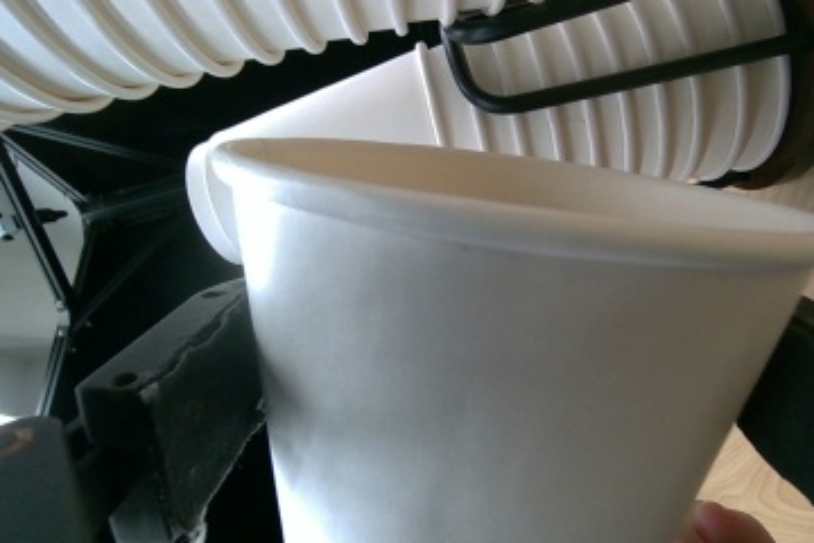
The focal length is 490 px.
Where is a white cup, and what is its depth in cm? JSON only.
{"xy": [521, 311], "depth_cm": 4.6}
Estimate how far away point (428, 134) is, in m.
0.179
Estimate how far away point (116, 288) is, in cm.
153.8
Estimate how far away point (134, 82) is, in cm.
14.1
